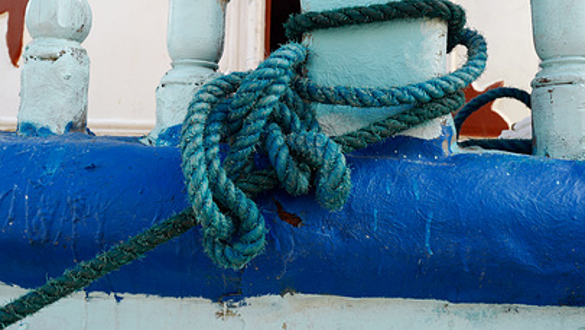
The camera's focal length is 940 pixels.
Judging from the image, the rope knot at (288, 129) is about 337 mm long.
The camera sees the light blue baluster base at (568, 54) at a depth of 1117 mm.
